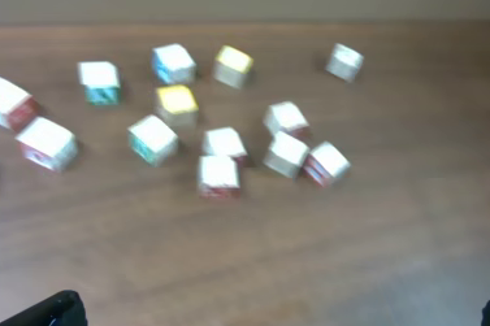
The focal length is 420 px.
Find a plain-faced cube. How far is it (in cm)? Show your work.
Position in the image: (46, 138)
Edges: (38, 162), (56, 125)
Size in the image = √((56 − 38)² + (162 − 125)²) = 41 px
Actual size ≈ 3.7 cm
Distance from the camera = focal length × actual size ÷ size in the image = 420 × 3.7 ÷ 41 = 37.9 cm
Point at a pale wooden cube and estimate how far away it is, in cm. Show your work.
Position in the image: (285, 157)
Edges: (277, 171), (294, 138)
Size in the image = √((294 − 277)² + (171 − 138)²) = 37 px
Actual size ≈ 4.0 cm
Distance from the camera = focal length × actual size ÷ size in the image = 420 × 4.0 ÷ 37 = 45.4 cm
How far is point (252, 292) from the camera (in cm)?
38.4
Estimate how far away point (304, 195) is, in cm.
45.6
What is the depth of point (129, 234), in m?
0.38
